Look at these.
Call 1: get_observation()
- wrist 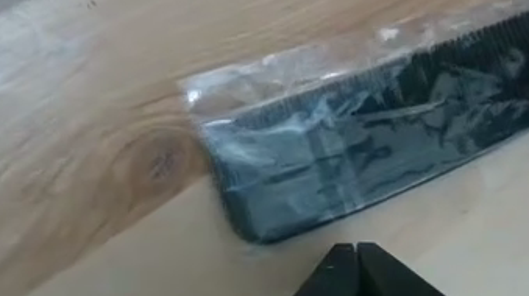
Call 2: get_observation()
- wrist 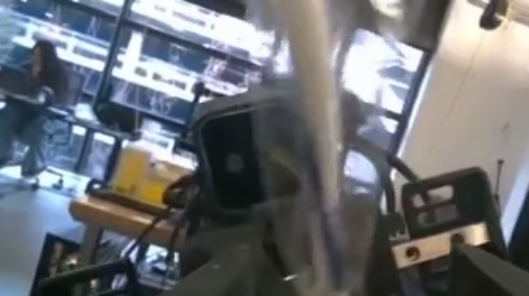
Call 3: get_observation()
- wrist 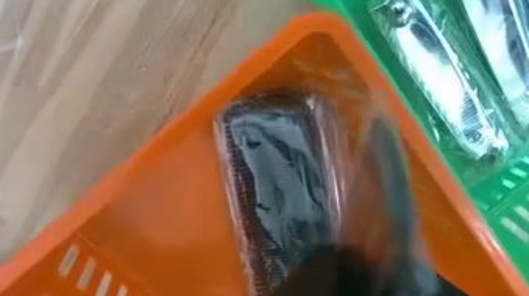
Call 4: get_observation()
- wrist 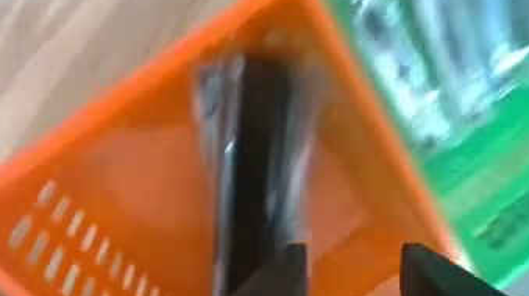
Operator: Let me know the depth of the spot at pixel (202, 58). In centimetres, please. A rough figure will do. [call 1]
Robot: Close to 11 centimeters.
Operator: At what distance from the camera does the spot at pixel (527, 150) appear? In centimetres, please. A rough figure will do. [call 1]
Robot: Estimated at 13 centimeters.
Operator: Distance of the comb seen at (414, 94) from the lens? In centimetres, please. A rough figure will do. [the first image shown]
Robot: It's about 12 centimeters away.
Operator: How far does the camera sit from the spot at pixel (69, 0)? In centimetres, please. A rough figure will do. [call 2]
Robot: Close to 450 centimeters.
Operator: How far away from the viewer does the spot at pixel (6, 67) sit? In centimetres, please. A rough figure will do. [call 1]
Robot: Looks like 9 centimeters.
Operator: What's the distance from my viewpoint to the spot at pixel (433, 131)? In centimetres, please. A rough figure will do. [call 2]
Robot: That's 454 centimeters.
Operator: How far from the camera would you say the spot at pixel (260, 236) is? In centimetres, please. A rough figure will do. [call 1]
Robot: Looks like 11 centimeters.
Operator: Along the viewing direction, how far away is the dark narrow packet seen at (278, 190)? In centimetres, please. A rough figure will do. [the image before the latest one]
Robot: I'd estimate 15 centimeters.
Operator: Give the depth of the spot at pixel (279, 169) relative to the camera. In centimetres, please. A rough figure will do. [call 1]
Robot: Looks like 11 centimeters.
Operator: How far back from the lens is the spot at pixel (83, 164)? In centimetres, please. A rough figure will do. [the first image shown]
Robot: Depth: 10 centimeters.
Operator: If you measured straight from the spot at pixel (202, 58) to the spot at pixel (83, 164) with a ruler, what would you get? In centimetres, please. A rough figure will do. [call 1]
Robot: Straight line: 3 centimeters.
